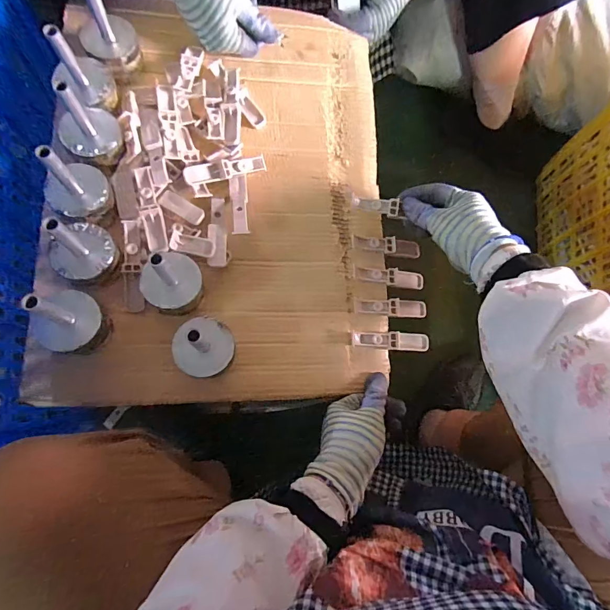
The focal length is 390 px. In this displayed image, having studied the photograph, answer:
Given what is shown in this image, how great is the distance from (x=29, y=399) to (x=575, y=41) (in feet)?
3.293

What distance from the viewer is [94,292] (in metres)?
0.441

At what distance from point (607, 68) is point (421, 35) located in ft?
1.145

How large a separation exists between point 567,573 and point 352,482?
206 millimetres

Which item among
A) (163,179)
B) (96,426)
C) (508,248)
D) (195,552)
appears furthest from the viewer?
(96,426)

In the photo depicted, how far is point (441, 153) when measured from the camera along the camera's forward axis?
88.4 cm

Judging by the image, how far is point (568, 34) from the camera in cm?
68.9

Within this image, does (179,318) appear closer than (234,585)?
No

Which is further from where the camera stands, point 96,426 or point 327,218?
point 96,426

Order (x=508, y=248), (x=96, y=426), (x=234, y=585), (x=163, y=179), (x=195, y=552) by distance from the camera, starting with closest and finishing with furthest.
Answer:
(x=234, y=585), (x=195, y=552), (x=508, y=248), (x=163, y=179), (x=96, y=426)

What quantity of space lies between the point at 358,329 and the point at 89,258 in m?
0.303

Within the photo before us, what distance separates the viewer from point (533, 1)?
62.0 cm

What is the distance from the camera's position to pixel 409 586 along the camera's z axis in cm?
30.8

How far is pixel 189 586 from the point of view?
0.268 meters

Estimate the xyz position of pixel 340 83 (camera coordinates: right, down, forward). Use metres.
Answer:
(0.050, -0.303, 0.535)

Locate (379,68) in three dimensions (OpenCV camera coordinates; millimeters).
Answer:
(154, -485, 799)

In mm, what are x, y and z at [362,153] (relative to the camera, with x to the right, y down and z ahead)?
(77, -200, 515)

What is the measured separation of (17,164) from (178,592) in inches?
20.56

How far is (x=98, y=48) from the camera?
47.1 cm

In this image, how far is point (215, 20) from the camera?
471 millimetres

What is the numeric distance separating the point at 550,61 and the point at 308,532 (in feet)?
2.946

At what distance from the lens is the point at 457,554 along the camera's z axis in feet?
1.077

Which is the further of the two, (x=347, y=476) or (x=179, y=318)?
(x=179, y=318)
